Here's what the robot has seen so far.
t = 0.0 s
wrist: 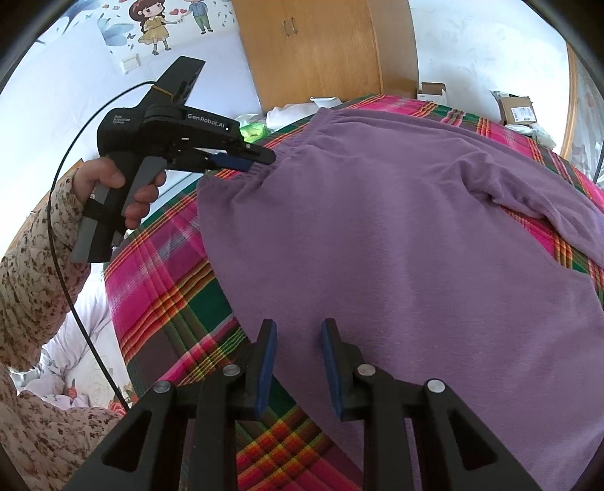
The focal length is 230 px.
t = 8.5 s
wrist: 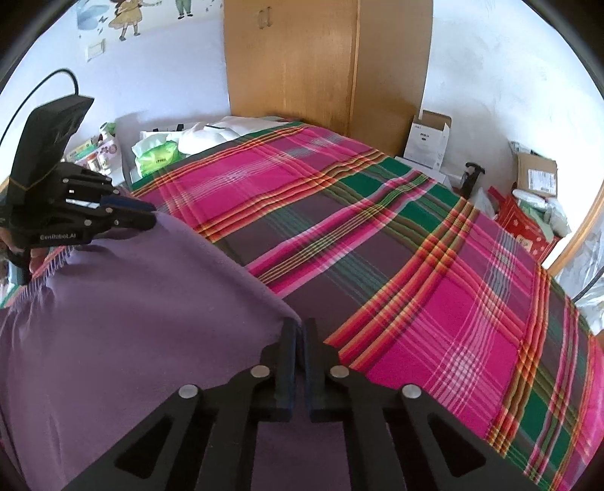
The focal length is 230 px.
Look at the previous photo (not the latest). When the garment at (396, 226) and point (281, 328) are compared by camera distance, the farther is the garment at (396, 226).
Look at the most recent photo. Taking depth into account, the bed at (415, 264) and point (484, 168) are 40.6 in apart.
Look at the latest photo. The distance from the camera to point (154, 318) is 4.9 in.
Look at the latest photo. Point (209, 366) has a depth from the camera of 4.4 in.
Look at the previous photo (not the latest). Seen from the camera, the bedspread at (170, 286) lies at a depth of 7.2 in.
